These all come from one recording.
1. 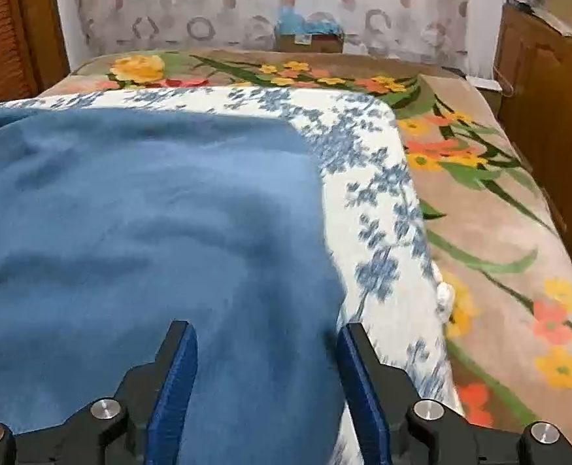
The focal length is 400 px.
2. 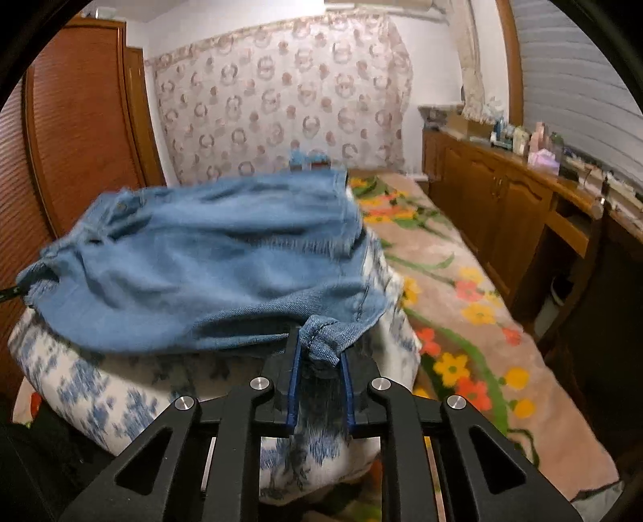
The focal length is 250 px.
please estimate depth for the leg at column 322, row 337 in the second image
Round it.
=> Close to 11 cm.
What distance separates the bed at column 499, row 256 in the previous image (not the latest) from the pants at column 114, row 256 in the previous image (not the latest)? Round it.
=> I'd say 58 cm.
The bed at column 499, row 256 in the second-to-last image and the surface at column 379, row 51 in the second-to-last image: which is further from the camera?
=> The surface at column 379, row 51 in the second-to-last image is farther.
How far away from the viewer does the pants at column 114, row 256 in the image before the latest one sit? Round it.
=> Around 17 cm.
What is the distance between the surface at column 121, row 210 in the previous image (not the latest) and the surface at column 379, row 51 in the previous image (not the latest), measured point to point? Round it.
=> Roughly 193 cm.
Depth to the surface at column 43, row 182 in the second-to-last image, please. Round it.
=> Somewhere near 20 cm.
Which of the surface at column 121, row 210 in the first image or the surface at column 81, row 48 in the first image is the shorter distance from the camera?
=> the surface at column 121, row 210 in the first image
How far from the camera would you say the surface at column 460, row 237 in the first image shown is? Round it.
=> Around 61 cm.
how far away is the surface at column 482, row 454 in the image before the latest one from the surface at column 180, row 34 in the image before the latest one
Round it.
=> My estimate is 218 cm.
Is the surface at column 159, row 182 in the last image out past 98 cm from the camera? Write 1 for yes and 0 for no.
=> 1
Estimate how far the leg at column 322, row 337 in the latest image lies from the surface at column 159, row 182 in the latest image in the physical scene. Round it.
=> Just about 232 cm.
